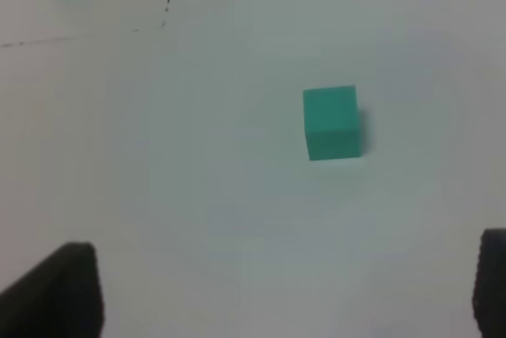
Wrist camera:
For the fingers to line up with the teal cube seen at (332, 134), the hand should shift 5 cm to the right.
Counting only the direction the gripper points, the teal cube seen at (332, 134) is ahead of the jaw tips by 26 cm.
